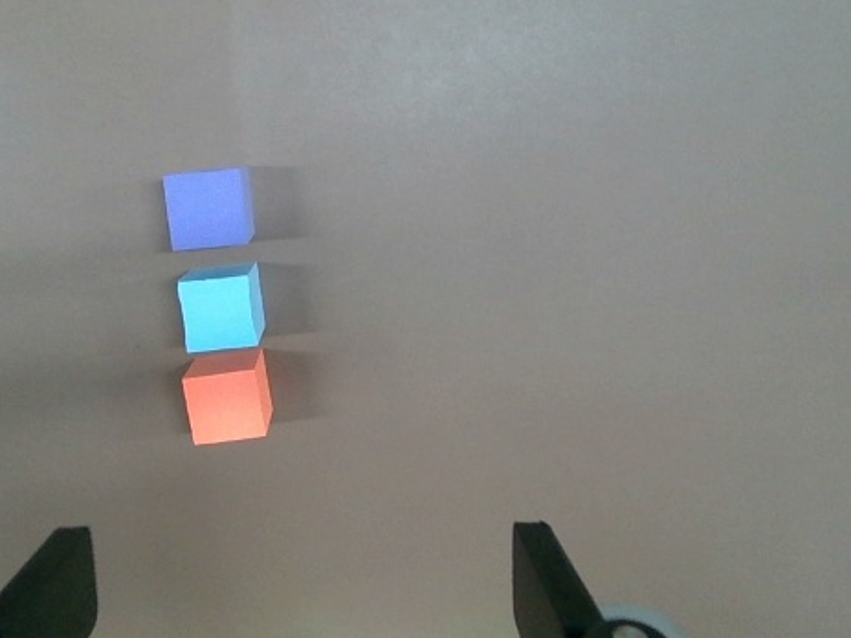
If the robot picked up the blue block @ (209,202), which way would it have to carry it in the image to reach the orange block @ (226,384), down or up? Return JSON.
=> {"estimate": "down"}
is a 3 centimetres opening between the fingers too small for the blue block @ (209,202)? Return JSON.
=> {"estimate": true}
